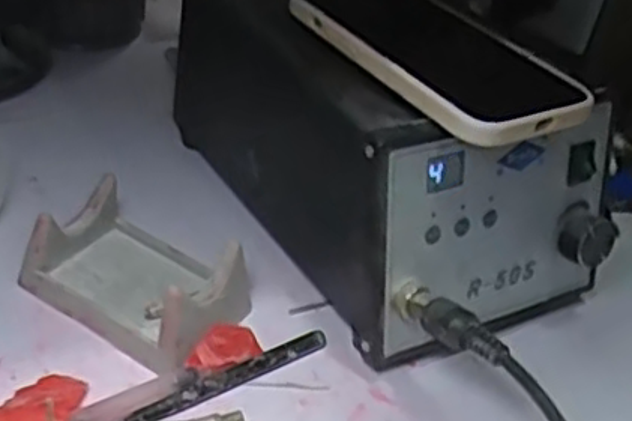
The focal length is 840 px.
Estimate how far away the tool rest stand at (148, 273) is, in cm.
40.8
